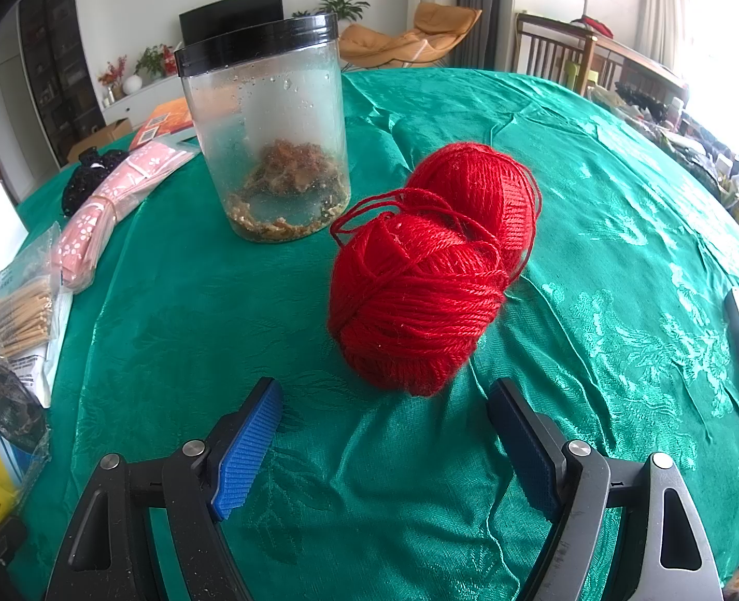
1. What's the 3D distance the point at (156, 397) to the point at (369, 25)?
Approximately 2952mm
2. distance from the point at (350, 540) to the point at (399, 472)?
Approximately 30mm
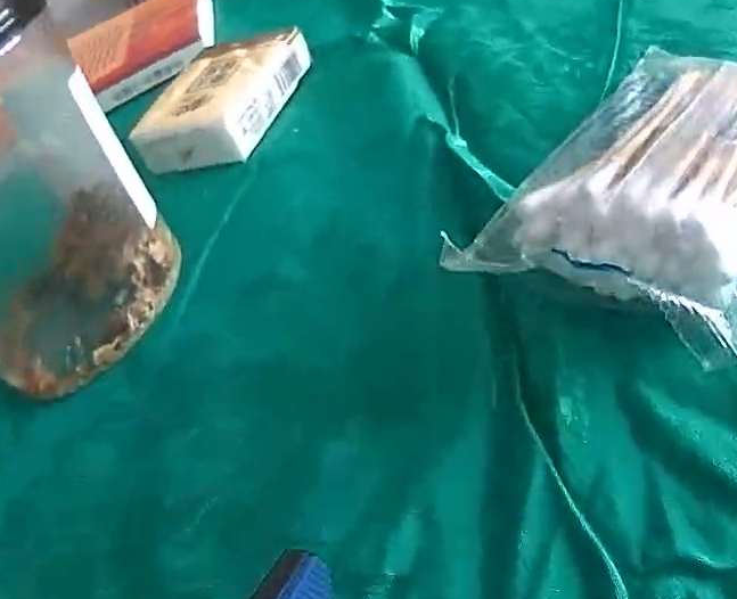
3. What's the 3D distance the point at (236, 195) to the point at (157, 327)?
Approximately 65mm
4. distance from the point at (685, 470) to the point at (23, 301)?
Approximately 188mm
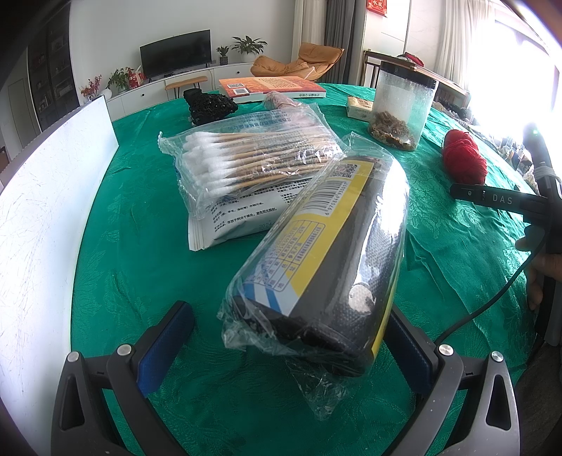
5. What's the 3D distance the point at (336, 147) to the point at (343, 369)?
Approximately 162mm
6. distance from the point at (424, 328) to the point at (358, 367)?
Approximately 73mm
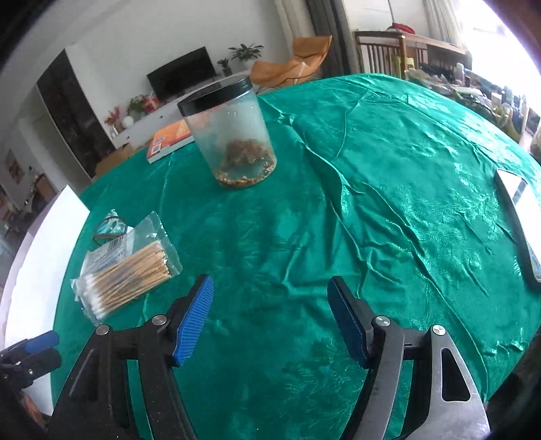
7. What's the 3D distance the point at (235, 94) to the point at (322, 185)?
Approximately 125mm
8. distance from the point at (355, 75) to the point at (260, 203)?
Approximately 597mm
